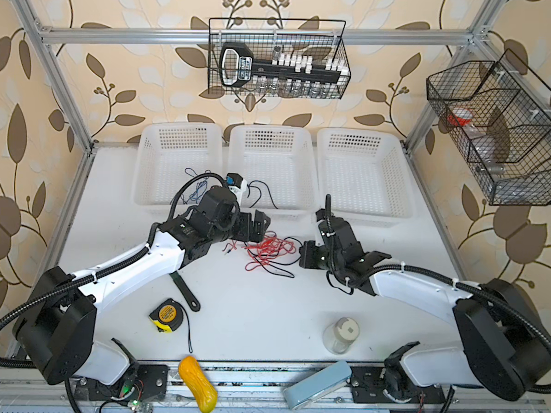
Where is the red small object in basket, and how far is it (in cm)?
(462, 122), 82.7 cm
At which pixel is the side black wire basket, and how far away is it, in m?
(524, 147), 0.736 m
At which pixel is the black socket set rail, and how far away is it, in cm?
(239, 66), 85.4 cm
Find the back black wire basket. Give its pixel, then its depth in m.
(247, 56), 0.832 m
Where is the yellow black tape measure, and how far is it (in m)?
(169, 315), 0.819 m
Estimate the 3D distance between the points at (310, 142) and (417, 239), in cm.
42.4
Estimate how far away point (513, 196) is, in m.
0.67
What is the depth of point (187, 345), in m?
0.81
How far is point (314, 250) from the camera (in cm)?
81.2
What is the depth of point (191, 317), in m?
0.85
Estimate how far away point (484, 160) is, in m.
0.75
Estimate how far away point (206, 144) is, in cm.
118.8
